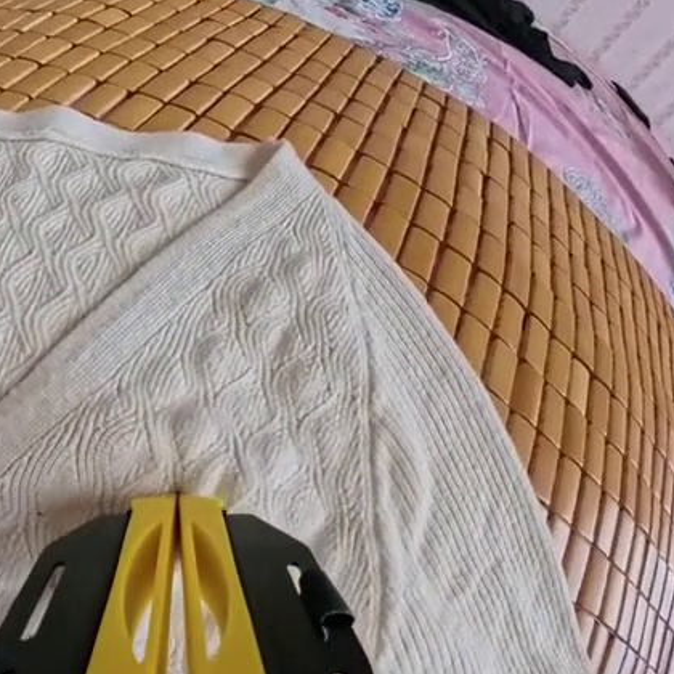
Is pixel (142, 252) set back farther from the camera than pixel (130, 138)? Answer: Nope
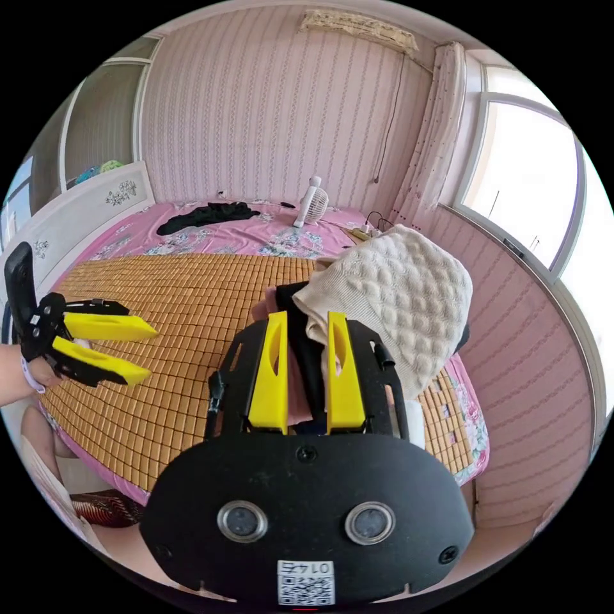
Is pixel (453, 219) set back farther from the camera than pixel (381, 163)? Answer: Nope
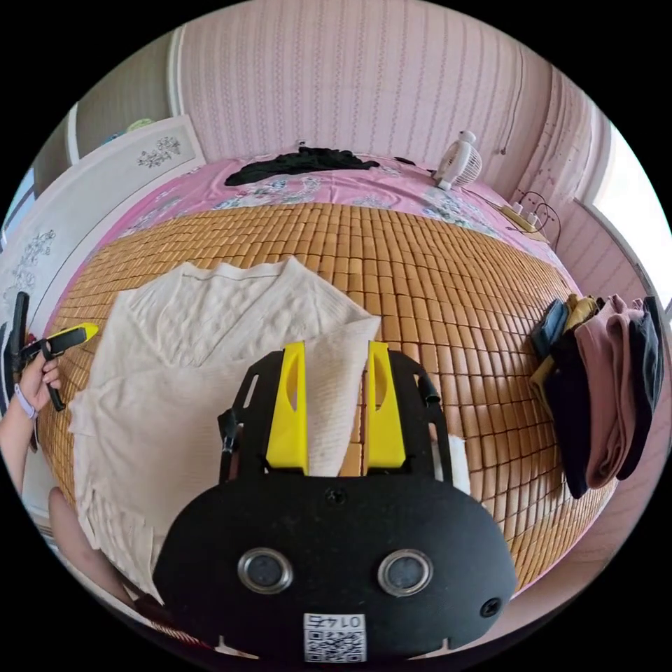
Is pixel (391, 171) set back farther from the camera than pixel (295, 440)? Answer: Yep
